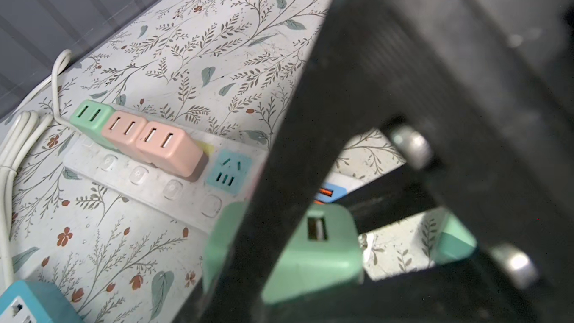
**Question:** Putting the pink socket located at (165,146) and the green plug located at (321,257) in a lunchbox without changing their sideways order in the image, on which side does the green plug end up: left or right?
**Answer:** Right.

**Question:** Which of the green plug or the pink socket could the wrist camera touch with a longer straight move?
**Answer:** The pink socket.

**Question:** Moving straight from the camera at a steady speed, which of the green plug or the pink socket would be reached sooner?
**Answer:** The green plug.

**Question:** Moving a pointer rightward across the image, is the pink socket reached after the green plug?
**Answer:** No.

